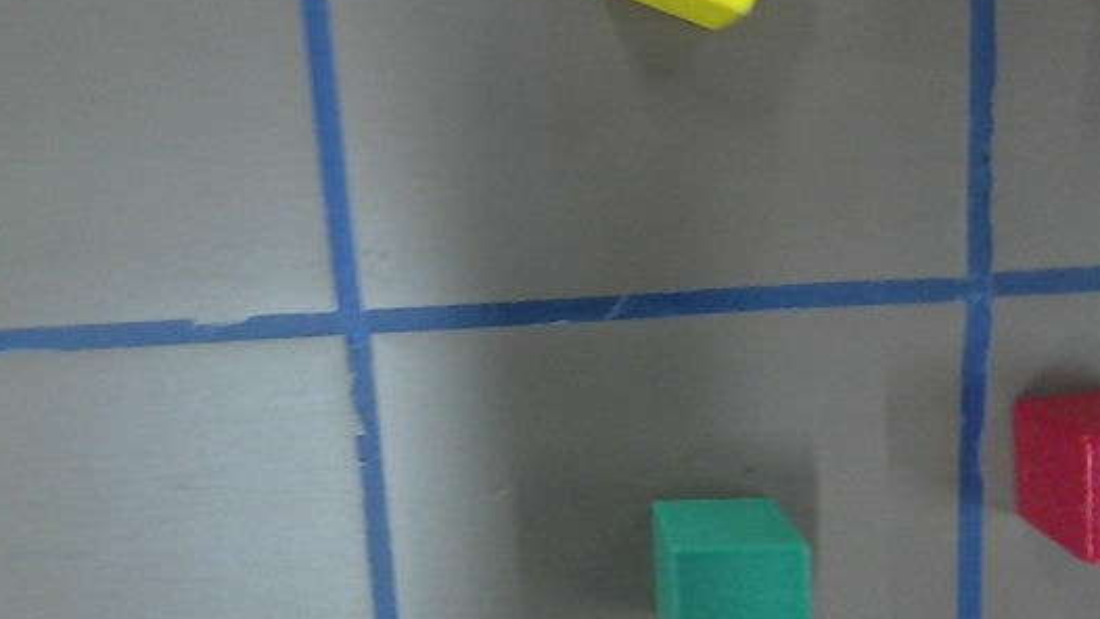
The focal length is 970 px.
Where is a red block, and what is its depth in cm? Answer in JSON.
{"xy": [1080, 444], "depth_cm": 33.8}
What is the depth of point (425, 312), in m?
0.381
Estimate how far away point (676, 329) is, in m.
0.379
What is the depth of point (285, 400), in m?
0.389
